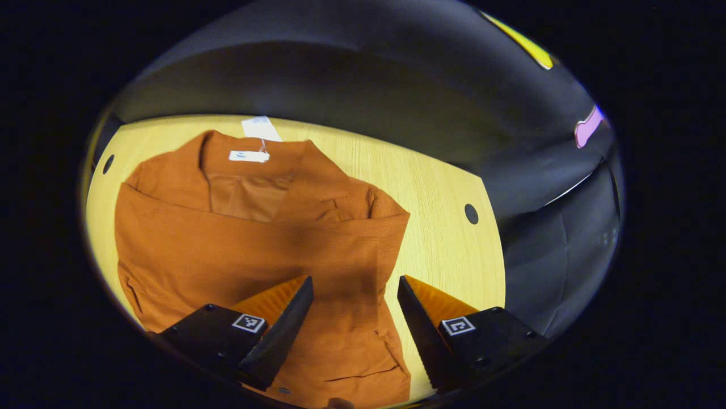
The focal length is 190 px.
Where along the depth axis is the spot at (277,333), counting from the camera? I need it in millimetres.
63 millimetres
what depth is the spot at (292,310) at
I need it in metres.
0.088 metres
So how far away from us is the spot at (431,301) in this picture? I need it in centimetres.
9.8 centimetres
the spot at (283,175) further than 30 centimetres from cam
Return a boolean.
false
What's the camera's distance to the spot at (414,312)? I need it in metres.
0.100 metres
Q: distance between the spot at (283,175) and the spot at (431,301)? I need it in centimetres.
23.9 centimetres
